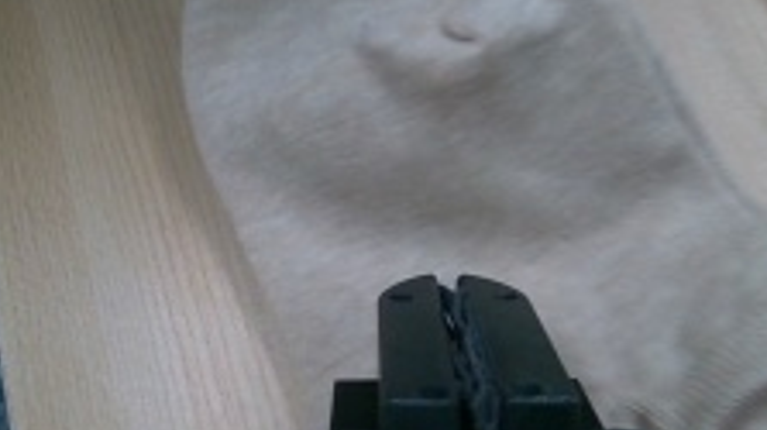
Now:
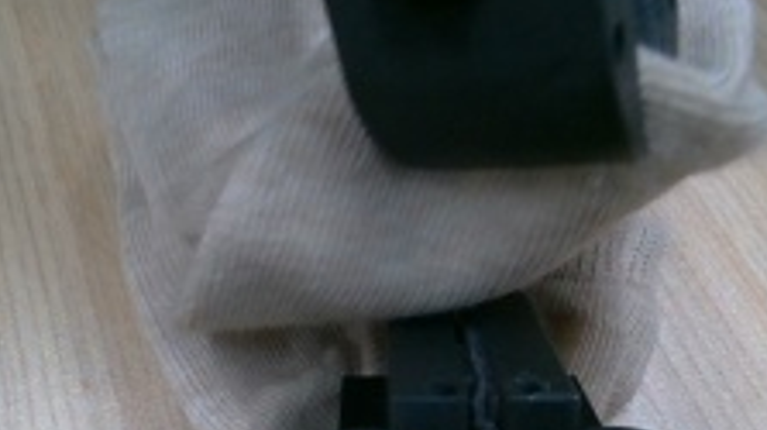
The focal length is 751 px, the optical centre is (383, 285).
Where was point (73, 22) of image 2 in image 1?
hidden
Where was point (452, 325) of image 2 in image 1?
moved
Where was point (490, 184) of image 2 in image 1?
moved
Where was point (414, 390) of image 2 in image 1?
on the gripper
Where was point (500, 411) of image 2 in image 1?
on the gripper
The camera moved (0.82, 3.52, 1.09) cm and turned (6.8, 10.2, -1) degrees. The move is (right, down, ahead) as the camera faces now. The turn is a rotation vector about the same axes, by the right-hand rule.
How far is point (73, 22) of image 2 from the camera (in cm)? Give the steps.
Match in image 1: hidden, so can't triangulate
Depth by eye ≈ 15.0 cm
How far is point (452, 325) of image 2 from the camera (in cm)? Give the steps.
Match in image 1: it moved, so can't triangulate
Depth by eye ≈ 8.1 cm
